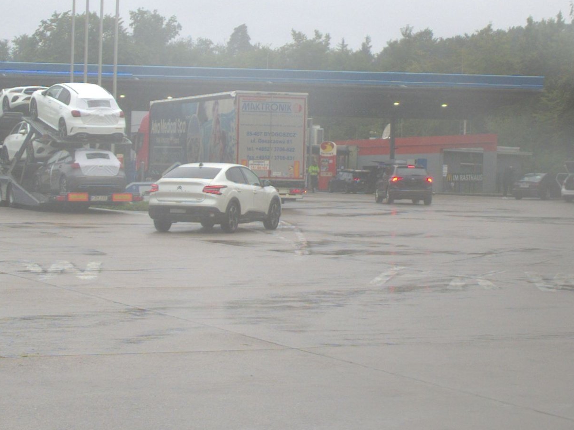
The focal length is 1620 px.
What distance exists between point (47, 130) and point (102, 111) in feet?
10.3

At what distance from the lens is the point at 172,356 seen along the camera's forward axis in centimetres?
1236

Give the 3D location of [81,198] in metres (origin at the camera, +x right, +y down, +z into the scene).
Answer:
(-5.72, -0.45, 44.99)

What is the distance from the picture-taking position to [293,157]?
55322 mm

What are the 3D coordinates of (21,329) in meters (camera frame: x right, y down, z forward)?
(-2.26, 0.97, 13.76)

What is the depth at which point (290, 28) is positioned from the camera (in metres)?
54.7

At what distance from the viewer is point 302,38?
5517 centimetres

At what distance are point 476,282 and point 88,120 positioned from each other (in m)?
25.6

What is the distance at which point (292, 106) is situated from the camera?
55248 millimetres

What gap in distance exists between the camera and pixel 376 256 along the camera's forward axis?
84.9 feet

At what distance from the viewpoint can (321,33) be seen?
55116 millimetres

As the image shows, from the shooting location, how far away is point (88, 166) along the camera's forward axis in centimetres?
4508

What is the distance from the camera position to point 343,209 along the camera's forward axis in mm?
55266

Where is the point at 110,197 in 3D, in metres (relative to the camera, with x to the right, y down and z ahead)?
(-4.95, -0.49, 45.13)
